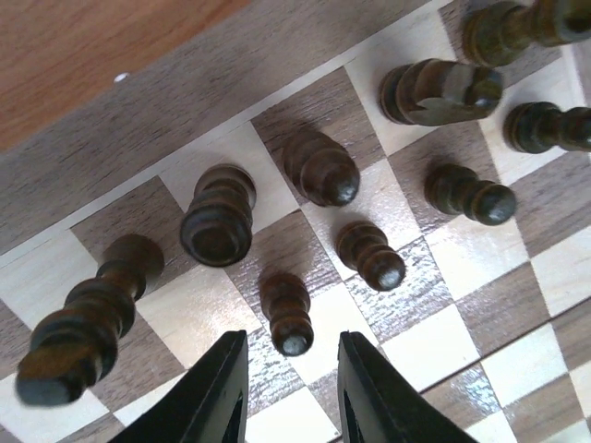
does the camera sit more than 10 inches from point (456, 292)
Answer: nope
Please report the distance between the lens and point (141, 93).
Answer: about 3.8 inches
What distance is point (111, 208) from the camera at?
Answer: about 4.1 inches
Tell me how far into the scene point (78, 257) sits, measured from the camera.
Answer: about 4.2 inches
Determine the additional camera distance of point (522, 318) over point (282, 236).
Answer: about 0.8 inches
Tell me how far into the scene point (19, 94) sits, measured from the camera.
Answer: about 4.5 inches
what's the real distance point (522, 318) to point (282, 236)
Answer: about 3.8 inches
